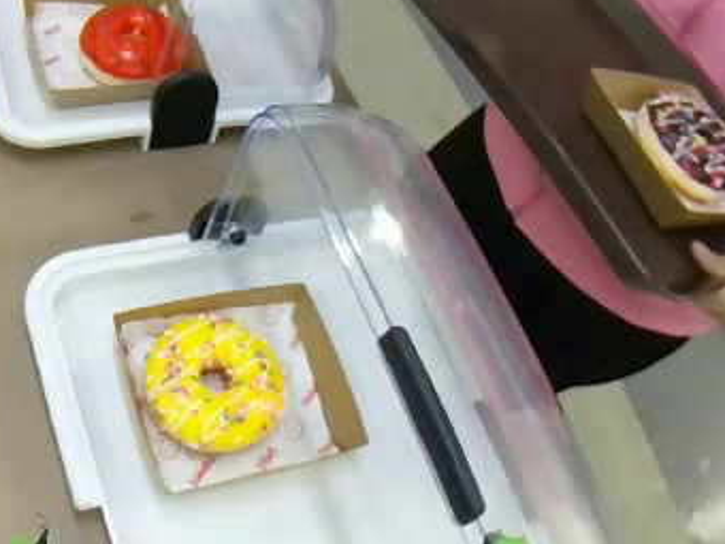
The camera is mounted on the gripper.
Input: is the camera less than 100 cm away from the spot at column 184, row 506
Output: yes
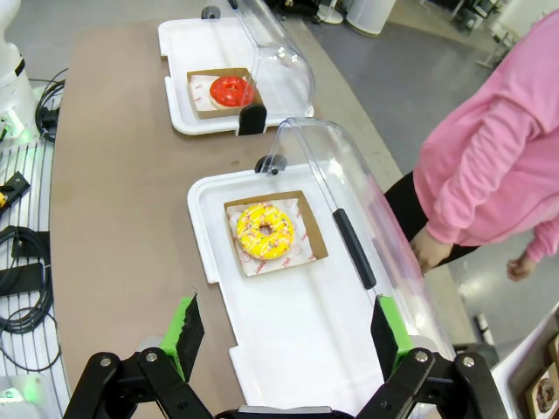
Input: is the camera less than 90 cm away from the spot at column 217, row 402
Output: yes
